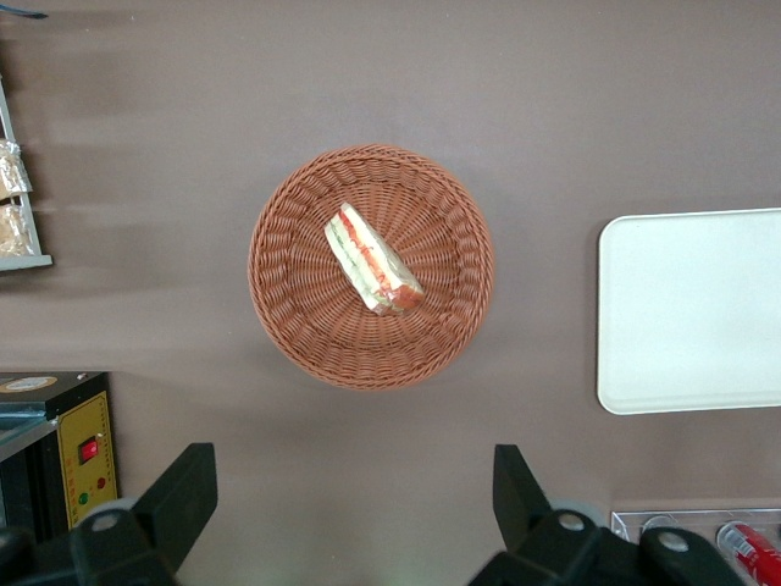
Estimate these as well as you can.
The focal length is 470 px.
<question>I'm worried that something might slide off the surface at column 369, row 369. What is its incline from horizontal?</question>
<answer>50°</answer>
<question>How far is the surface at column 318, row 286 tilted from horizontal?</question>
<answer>0°</answer>
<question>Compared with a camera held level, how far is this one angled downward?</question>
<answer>82°</answer>
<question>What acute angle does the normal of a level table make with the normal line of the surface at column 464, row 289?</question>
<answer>57°</answer>
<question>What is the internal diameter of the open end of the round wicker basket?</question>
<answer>27.4 cm</answer>
